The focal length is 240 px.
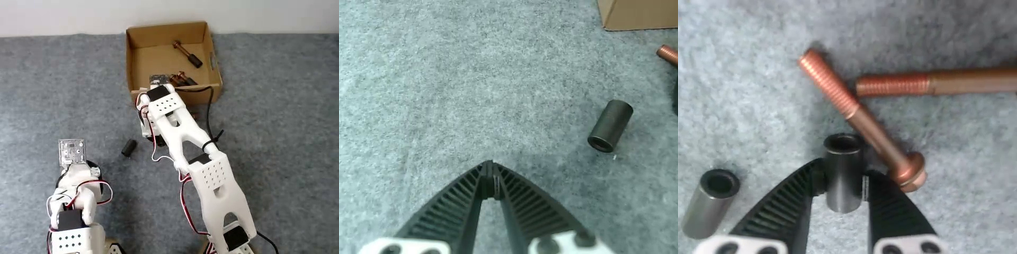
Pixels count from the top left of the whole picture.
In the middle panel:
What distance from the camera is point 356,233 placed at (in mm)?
153

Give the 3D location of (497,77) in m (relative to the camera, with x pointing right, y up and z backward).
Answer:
(-0.009, 0.041, -0.196)

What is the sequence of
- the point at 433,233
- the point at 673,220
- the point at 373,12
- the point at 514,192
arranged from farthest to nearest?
the point at 373,12, the point at 673,220, the point at 514,192, the point at 433,233

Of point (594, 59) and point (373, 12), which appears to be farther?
point (373, 12)

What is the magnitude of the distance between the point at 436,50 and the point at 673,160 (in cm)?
20.2

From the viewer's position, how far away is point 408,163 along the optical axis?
0.561 ft

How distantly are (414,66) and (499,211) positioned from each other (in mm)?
139

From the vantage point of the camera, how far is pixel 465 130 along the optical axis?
17.8 cm

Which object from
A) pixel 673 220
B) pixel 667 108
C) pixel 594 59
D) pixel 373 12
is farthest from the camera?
pixel 373 12

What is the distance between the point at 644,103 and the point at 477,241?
15.4 cm

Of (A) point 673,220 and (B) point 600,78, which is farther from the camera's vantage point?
(B) point 600,78

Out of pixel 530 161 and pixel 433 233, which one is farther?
pixel 530 161

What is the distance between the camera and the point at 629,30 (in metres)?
0.210

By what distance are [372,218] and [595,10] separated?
246 millimetres

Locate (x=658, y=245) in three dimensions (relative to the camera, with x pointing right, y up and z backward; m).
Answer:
(0.091, -0.072, -0.143)

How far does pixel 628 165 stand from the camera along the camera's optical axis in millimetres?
163

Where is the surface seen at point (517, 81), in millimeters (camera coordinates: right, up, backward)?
(8, 37, -193)

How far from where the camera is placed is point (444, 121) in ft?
0.598

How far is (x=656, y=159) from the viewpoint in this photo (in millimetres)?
164

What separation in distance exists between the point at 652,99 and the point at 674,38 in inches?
2.71

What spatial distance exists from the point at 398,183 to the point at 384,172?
0.014 m

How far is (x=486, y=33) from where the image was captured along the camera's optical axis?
215 millimetres

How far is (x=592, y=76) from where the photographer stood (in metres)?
0.192
